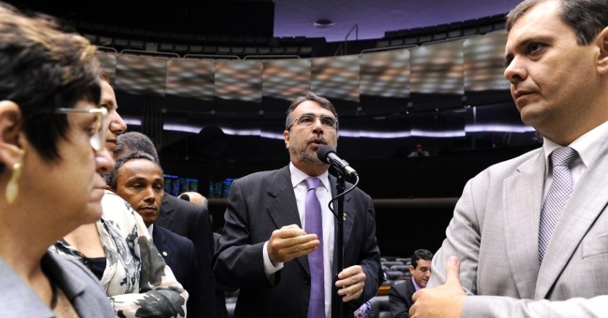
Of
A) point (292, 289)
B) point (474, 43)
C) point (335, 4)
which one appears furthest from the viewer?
point (335, 4)

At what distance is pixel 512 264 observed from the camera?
1360 mm

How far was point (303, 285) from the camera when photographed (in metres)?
2.41

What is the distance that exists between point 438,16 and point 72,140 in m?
14.9

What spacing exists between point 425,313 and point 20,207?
0.93 metres

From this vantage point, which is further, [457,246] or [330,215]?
[330,215]

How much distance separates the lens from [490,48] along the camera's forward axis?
11244 millimetres

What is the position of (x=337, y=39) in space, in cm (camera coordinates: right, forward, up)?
(98, 1622, 347)

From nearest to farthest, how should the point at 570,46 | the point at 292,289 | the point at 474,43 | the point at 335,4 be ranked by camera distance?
the point at 570,46 < the point at 292,289 < the point at 474,43 < the point at 335,4

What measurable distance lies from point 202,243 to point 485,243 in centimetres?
225

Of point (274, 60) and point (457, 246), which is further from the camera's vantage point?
point (274, 60)

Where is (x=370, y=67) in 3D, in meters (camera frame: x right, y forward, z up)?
(1.52, 12.81, 2.10)

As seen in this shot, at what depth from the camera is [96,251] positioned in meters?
1.48

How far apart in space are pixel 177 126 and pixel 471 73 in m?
7.53

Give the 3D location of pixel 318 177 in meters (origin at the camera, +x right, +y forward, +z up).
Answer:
(0.07, 2.66, -0.09)

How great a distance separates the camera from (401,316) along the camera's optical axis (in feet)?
16.4

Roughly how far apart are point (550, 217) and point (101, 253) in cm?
116

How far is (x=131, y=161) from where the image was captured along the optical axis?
2.63 m

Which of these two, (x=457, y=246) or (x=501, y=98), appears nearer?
(x=457, y=246)

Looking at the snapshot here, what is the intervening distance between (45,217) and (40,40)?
26 centimetres

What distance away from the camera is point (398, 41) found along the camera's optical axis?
13915mm

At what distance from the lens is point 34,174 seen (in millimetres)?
810

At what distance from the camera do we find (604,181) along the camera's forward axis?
51.2 inches
